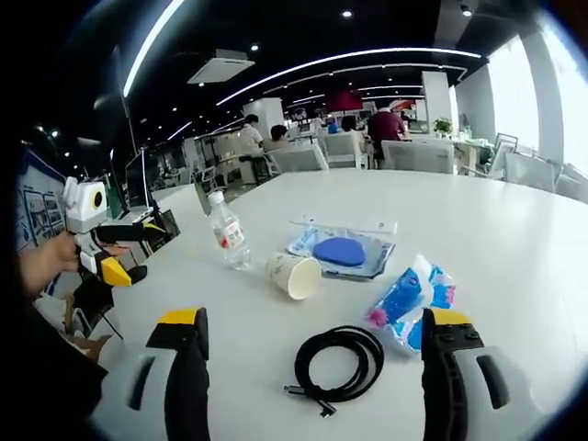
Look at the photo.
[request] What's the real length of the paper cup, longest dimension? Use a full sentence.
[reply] End to end, the paper cup spans about 9.3 centimetres.
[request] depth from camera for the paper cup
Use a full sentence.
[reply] The distance from the camera to the paper cup comes out to 29.8 centimetres.
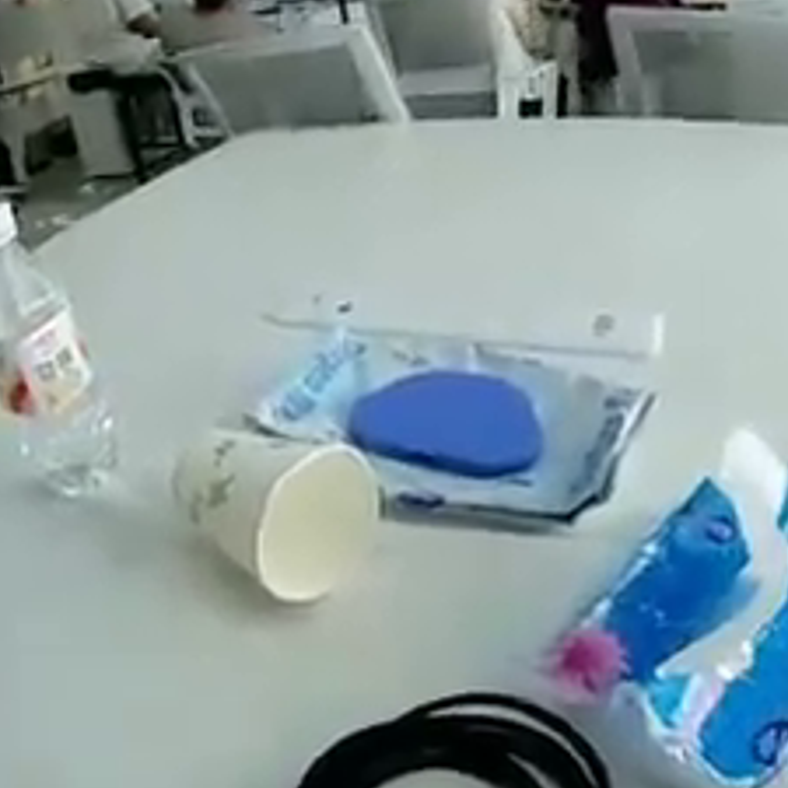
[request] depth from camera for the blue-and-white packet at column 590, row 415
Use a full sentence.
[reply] The distance from the camera to the blue-and-white packet at column 590, row 415 comes out to 38.7 centimetres.
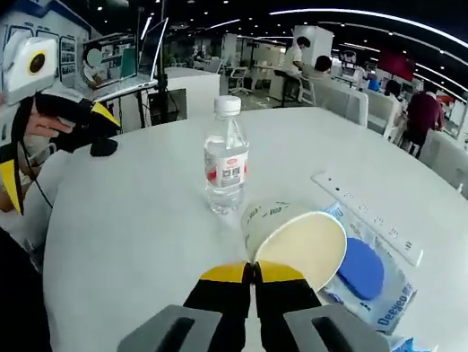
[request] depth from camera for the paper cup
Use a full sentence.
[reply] The distance from the camera to the paper cup comes out to 11.7 centimetres.
